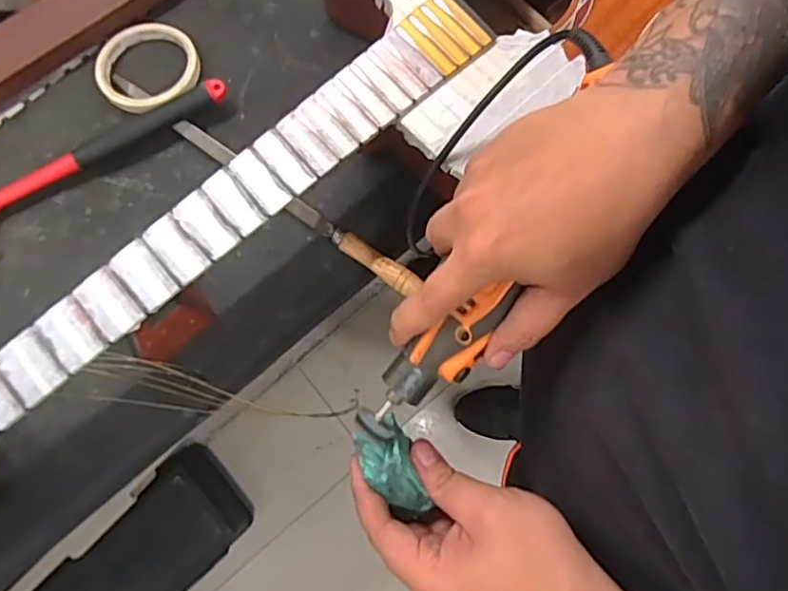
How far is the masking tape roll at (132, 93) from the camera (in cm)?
55.5
